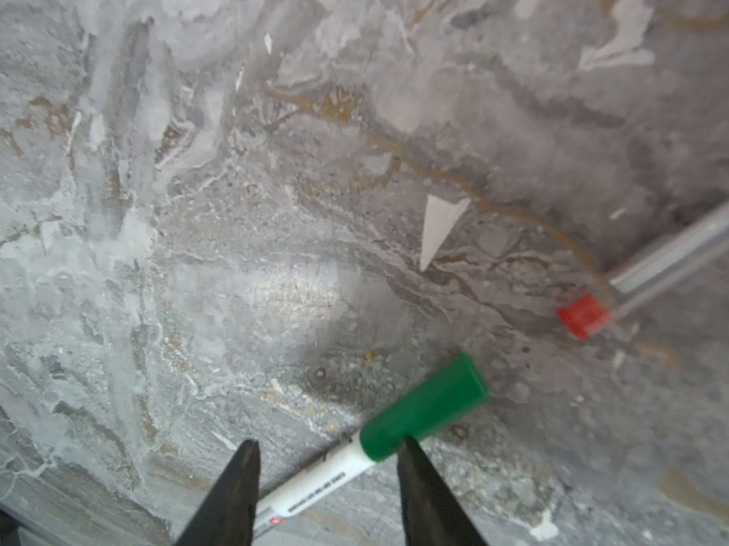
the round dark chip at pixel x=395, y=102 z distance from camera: Not in this picture.
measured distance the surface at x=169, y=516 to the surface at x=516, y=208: 19 centimetres.
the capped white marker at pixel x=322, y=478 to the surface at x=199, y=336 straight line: 6 centimetres.
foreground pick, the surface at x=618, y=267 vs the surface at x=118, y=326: The surface at x=618, y=267.
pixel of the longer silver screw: Not in this picture.
